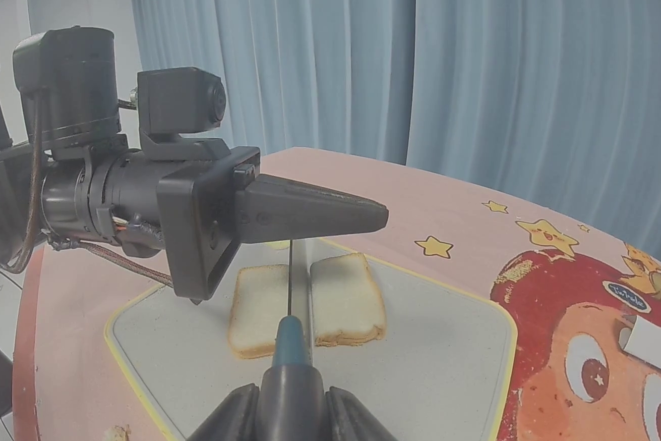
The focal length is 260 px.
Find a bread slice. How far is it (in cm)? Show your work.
Pixel: (347, 299)
Edges: (312, 302), (382, 297)
Apparent size = sqrt((382 - 312)^2 + (302 - 297)^2) = 70 px
Real size ≈ 4.7 cm
Distance from the camera = focal length * real size / apparent size = 260 * 4.7 / 70 = 17.5 cm
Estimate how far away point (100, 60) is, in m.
0.10
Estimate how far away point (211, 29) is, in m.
1.25
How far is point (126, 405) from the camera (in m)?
0.13
